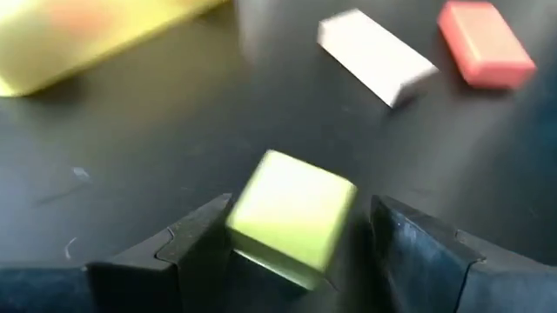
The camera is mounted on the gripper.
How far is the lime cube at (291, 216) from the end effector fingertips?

About 2 cm

